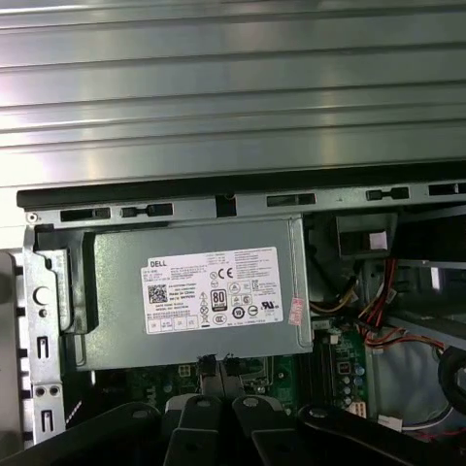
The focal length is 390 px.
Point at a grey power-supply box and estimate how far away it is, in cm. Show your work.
Position in the image: (186, 291)
Edges: (96, 300), (306, 283)
Apparent size = sqrt((306 - 96)**2 + (300 - 283)**2) = 211 px
Physical size ~ 11.8 cm
Depth = focal length * physical size / apparent size = 390 * 11.8 / 211 = 21.8 cm
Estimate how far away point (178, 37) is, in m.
0.38
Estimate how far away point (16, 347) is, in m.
0.36
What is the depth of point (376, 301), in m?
0.32
